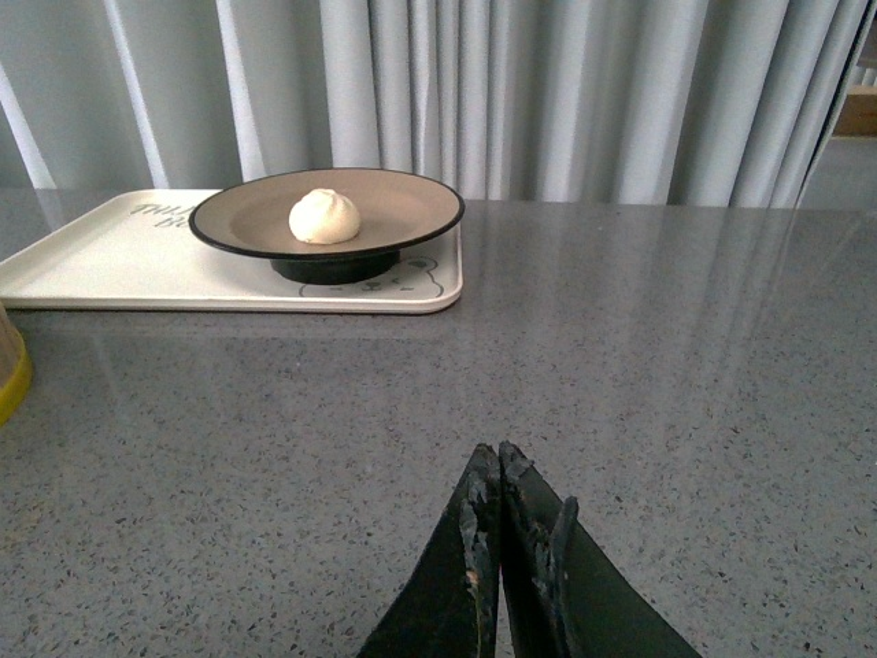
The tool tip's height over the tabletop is 5in.
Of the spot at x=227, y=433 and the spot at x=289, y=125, the spot at x=227, y=433 is lower.
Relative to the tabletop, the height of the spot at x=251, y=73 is 5in.
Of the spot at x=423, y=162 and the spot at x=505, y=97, the spot at x=423, y=162 is lower.
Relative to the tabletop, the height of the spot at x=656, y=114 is 4in.
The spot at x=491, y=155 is 2in above the tabletop.
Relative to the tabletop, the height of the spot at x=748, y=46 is 7in.
